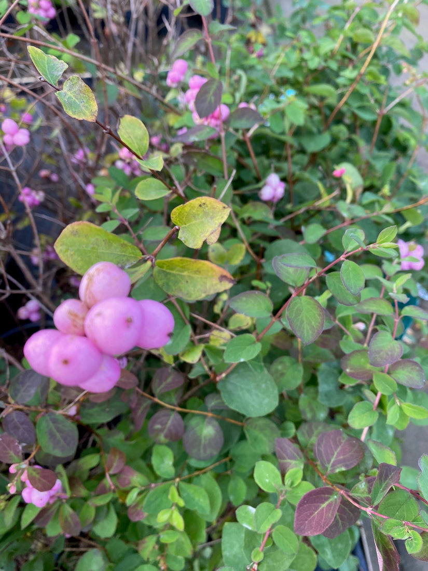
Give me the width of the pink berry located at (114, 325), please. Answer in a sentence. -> The pink berry located at (114, 325) is approximately 1.5 centimeters in width.
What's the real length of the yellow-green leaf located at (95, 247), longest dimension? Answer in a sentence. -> The length of the yellow-green leaf located at (95, 247) is about 3.1 centimeters.
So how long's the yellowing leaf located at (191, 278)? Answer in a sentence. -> The true length of the yellowing leaf located at (191, 278), not its pixel size, is 2.8 centimeters.
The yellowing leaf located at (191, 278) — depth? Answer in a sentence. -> The z-distance from the camera to the yellowing leaf located at (191, 278) is 15.2 centimeters.
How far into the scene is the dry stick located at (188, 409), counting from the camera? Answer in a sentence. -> Relative to the camera, the dry stick located at (188, 409) sits at a depth of 21.8 centimeters.
